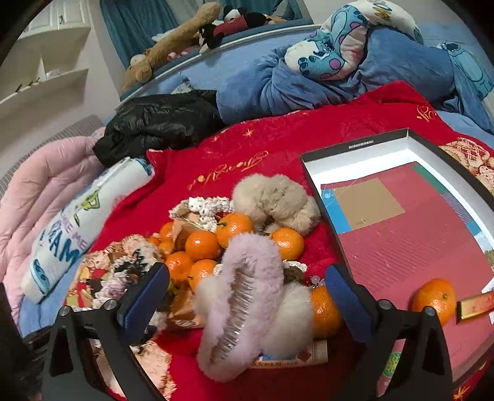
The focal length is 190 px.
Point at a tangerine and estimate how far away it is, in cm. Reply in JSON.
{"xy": [232, 224], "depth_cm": 18.0}
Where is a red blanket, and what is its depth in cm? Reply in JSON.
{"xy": [268, 146], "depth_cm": 42.3}
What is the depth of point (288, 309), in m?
0.102
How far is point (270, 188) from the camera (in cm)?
19.0
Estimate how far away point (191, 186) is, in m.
0.396
